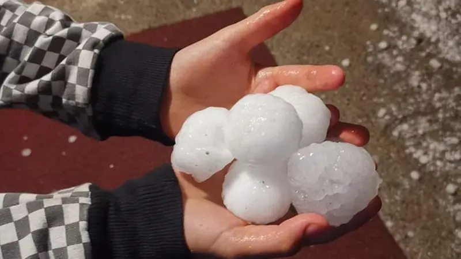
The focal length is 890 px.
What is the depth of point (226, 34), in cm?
70.1
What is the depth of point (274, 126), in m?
0.618
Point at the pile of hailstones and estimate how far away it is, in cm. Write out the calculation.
Pixel: (276, 158)
Edges: (180, 132), (378, 186)
Size in pixels = sqrt((378 - 180)^2 + (186 - 132)^2) = 205 px
Actual size ≈ 14.6 cm
Depth = focal length * actual size / size in pixels = 890 * 14.6 / 205 = 63.4 cm
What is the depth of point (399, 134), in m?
0.891
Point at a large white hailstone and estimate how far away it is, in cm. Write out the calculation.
Pixel: (332, 180)
Edges: (288, 176), (379, 184)
Size in pixels = sqrt((379 - 288)^2 + (184 - 176)^2) = 91 px
Actual size ≈ 6.4 cm
Depth = focal length * actual size / size in pixels = 890 * 6.4 / 91 = 62.6 cm
